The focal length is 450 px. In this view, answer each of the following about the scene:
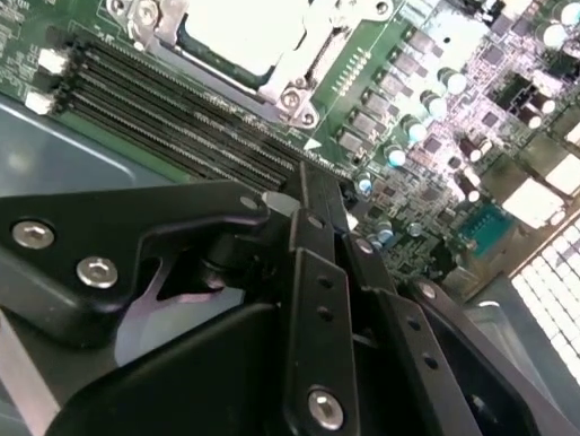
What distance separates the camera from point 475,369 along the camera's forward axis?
0.103m

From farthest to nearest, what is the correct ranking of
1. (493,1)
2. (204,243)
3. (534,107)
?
(534,107), (493,1), (204,243)

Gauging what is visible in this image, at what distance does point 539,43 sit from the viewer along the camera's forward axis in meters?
0.195

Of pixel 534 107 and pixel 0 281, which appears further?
pixel 534 107

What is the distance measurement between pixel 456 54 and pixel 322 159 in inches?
3.00

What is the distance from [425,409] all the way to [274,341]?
28mm

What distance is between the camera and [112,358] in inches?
2.91

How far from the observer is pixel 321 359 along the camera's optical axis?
0.240 feet

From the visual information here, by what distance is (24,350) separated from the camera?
6.7cm

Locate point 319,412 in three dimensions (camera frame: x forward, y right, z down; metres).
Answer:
(0.064, 0.004, 0.028)

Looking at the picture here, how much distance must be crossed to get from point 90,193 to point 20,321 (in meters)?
0.028

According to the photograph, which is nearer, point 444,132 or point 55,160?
point 55,160

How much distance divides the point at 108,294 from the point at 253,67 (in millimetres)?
145

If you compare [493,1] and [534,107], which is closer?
[493,1]

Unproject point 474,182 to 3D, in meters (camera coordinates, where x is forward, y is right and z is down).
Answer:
(0.230, 0.094, -0.018)

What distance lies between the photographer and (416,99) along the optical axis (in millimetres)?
209

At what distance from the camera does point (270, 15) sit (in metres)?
0.181

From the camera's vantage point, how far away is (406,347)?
0.286 feet

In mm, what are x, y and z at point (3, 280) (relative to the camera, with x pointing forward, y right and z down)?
(69, -45, 10)

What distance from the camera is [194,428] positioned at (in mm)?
61

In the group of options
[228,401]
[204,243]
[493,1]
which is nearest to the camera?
[228,401]
